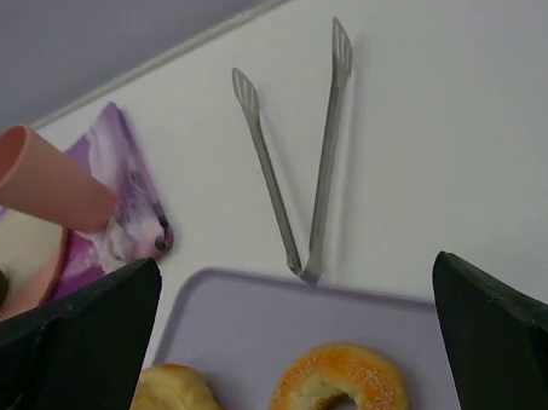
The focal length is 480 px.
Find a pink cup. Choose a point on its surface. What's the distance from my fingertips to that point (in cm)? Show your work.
Where the fingertips would meet: at (295, 268), depth ≈ 14.9 cm
Pink cup: at (23, 173), depth ≈ 46.2 cm
Forward = object depth - fingertip depth = 46.2 - 14.9 = 31.3 cm
Right of the fingertips ≈ -27.6 cm
Down from the fingertips ≈ -5.2 cm
Distance = √(forward² + right² + down²) = √(31.3² + (-27.6)² + (-5.2)²) = 42.1 cm
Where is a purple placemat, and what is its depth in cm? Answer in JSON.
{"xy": [138, 232], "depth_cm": 49.4}
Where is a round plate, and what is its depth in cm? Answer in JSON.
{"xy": [26, 246], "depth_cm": 60.1}
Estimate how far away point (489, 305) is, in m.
0.10
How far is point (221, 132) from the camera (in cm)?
53.3
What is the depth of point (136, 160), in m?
0.57
